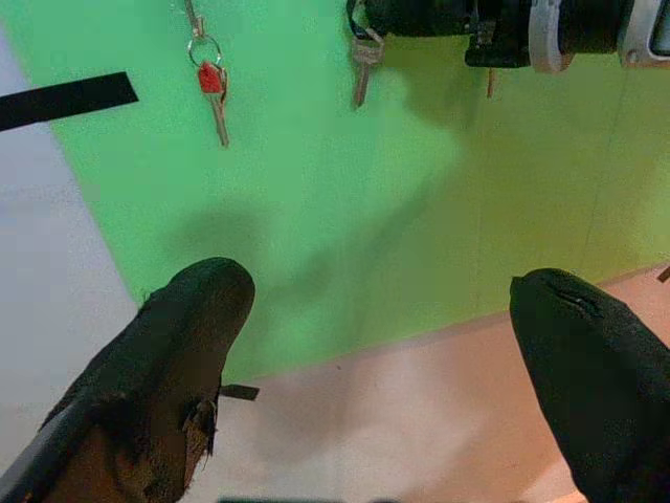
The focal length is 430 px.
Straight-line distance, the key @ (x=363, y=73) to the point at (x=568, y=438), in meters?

0.242 meters

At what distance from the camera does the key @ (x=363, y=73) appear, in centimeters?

26.5 centimeters

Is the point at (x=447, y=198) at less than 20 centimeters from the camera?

no

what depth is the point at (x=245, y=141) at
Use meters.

0.269 meters

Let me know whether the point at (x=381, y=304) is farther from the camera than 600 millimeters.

no

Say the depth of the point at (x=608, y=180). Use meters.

0.371 meters

